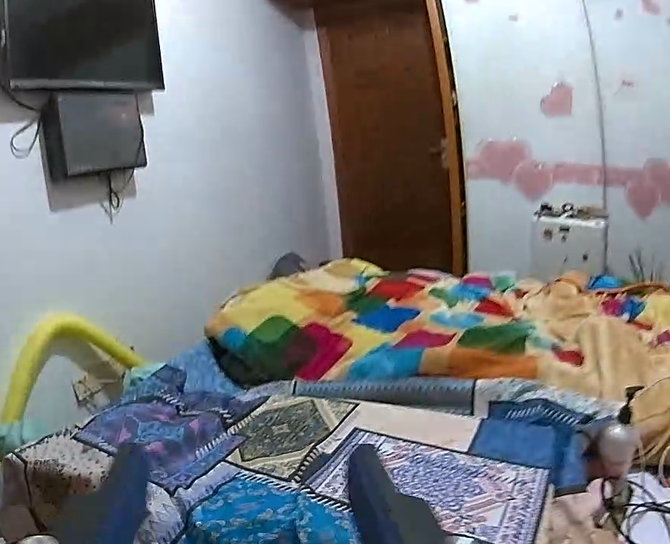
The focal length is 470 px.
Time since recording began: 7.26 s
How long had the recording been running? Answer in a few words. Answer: 7.26 seconds
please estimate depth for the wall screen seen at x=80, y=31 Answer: 1.29 meters
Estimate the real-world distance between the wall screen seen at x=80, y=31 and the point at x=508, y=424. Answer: 1.65 meters
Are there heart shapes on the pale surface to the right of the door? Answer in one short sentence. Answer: Yes, there are pink hearts on it.
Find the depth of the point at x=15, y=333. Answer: 1.19 meters
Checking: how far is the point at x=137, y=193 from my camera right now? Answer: 1.71 meters
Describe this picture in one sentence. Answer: Two dark gripper fingers reach over a patchwork-patterned cover in a bedroom, with a colourful blanket behind it, a brown door at the back and a dark screen high on the left wall.
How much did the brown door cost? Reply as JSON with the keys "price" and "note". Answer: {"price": null, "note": "The photo can't show what the door cost."}
